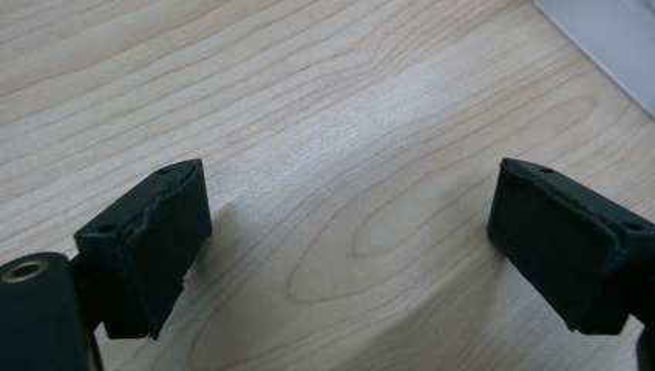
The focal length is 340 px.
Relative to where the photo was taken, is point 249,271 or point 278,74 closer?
point 249,271

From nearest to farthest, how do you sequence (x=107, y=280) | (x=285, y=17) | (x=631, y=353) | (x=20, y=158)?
1. (x=107, y=280)
2. (x=631, y=353)
3. (x=20, y=158)
4. (x=285, y=17)

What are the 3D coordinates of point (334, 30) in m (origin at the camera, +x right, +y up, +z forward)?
(0.003, 0.062, 0.133)

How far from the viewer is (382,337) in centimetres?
9.0

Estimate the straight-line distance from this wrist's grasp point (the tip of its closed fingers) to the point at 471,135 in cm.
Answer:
4.4

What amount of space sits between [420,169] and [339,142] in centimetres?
2.8

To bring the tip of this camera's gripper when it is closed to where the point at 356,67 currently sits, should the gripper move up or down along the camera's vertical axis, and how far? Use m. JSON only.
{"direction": "up", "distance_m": 0.047}

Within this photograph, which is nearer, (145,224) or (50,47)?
(145,224)

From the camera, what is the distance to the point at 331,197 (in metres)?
0.106

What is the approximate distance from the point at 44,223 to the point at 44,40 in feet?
0.252

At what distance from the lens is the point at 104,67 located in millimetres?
124

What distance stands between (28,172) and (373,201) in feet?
0.364

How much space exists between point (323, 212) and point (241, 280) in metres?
0.031

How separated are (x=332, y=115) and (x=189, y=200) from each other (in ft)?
0.191

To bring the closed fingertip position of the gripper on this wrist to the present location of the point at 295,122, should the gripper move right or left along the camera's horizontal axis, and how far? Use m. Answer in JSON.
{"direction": "left", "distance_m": 0.021}

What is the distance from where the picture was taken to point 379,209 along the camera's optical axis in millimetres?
104

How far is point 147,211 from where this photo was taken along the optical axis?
66 mm

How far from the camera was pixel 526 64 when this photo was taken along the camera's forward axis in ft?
0.421

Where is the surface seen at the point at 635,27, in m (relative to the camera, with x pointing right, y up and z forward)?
(0.125, 0.064, 0.136)

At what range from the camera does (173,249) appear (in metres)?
0.074

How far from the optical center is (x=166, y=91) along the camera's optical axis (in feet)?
0.395

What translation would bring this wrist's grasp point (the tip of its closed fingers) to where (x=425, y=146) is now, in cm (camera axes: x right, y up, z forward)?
(2.3, 1.5, 0.2)

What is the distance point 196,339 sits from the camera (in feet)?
0.292

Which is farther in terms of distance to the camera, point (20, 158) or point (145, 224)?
point (20, 158)

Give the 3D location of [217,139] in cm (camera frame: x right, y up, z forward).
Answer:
(-3.7, 1.5, 11.3)

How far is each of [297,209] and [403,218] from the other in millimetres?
33

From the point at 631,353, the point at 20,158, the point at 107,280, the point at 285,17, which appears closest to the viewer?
the point at 107,280
